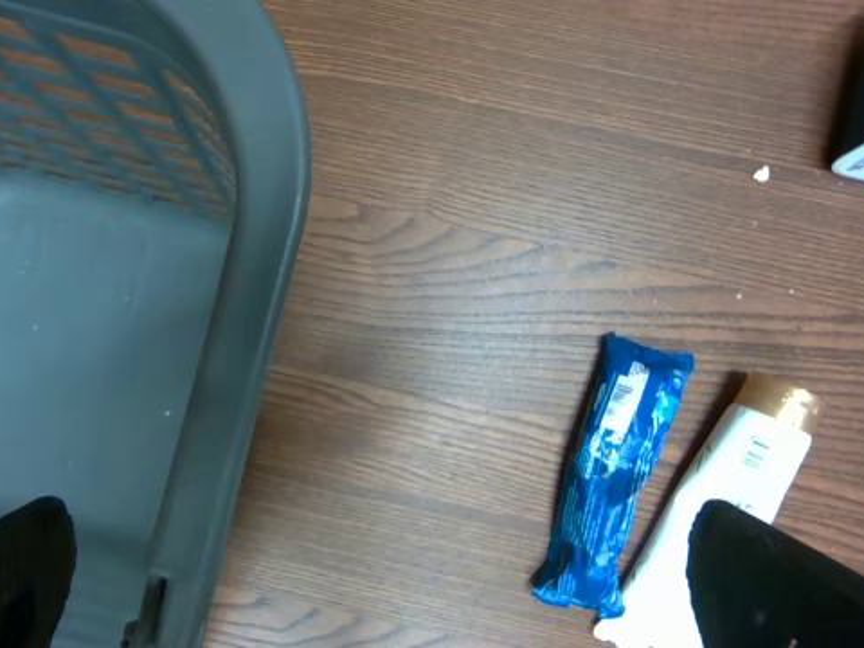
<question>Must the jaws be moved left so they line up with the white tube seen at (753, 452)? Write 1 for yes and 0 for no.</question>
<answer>0</answer>
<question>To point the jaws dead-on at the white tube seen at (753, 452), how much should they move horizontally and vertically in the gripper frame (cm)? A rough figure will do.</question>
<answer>24 cm to the right, then 16 cm down</answer>
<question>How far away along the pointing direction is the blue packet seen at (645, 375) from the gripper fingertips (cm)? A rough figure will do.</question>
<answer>26 cm</answer>
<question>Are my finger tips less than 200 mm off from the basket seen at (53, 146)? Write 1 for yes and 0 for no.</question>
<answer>0</answer>
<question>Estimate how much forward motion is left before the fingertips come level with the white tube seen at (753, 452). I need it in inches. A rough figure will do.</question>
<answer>9 in</answer>
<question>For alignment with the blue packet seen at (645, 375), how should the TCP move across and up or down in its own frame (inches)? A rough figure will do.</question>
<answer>7 in to the right, then 5 in down</answer>
